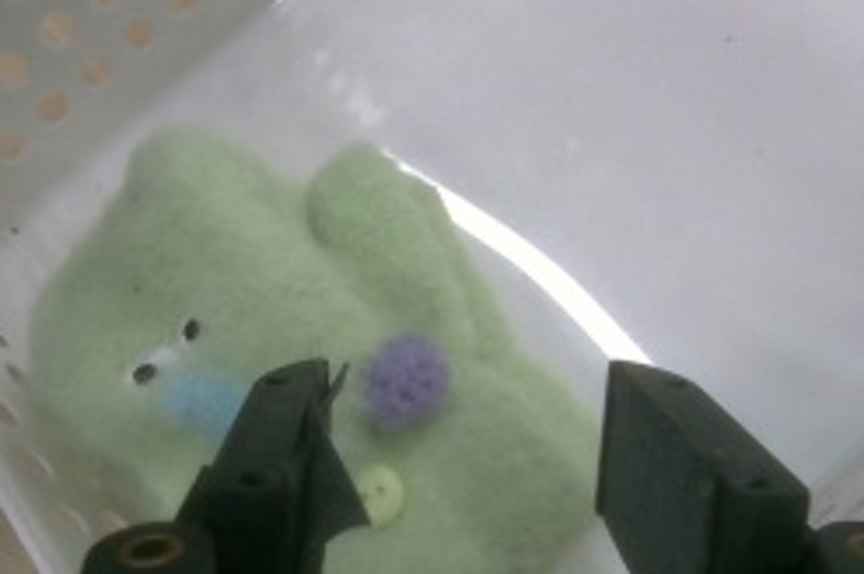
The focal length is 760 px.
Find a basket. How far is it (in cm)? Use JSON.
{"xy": [778, 155], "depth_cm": 18.1}
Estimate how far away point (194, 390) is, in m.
0.136
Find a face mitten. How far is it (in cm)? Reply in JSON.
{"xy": [243, 271], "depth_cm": 13.9}
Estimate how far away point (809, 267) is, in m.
0.172
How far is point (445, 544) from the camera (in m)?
0.135
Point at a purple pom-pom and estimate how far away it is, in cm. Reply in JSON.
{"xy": [407, 379], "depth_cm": 13.3}
